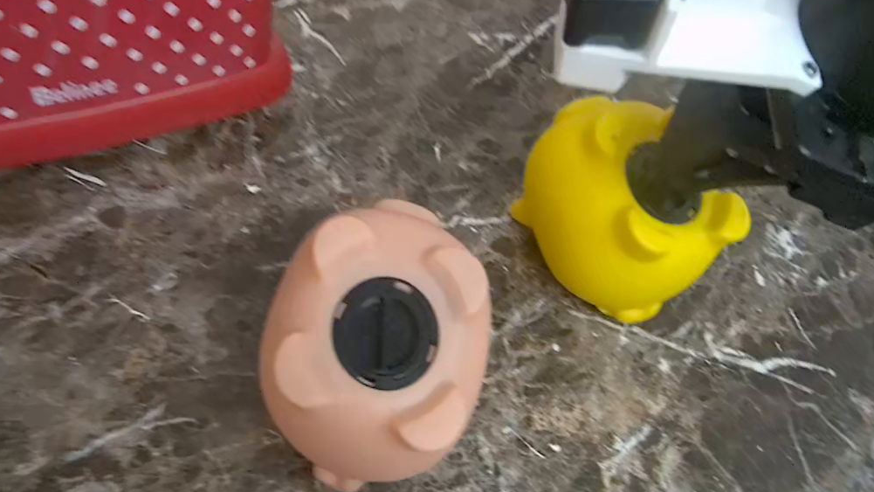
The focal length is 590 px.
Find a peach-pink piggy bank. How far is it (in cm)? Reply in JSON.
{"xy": [377, 332], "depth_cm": 23.9}
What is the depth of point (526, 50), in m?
0.512
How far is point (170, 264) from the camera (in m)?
0.346
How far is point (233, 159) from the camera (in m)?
0.396
